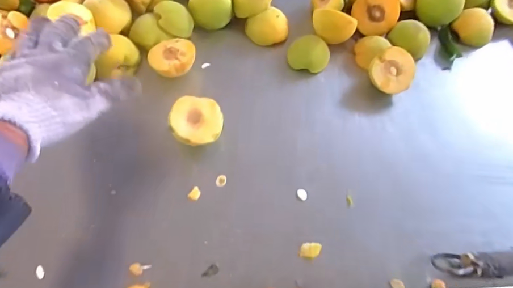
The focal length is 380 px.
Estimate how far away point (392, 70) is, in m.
0.485
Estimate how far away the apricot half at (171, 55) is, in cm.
50.8
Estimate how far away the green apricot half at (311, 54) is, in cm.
52.4
